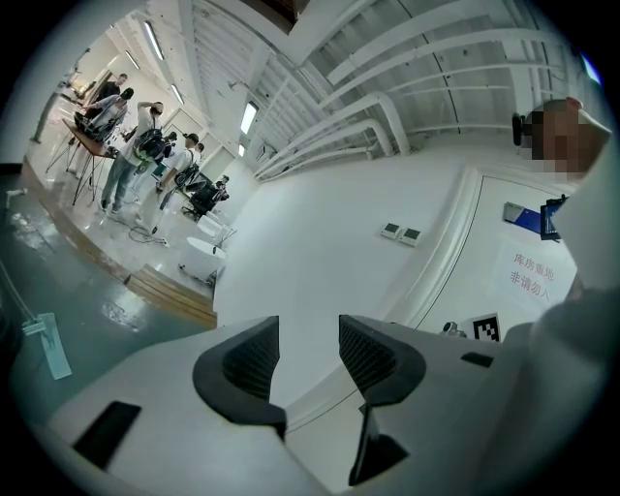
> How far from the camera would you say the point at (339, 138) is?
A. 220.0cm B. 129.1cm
B
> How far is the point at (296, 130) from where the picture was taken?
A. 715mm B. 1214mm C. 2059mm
C
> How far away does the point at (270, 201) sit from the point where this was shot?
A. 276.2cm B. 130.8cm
A
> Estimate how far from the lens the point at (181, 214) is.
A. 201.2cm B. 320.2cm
B
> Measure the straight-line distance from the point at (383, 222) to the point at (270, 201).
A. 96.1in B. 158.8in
A
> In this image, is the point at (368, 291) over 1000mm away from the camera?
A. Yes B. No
B
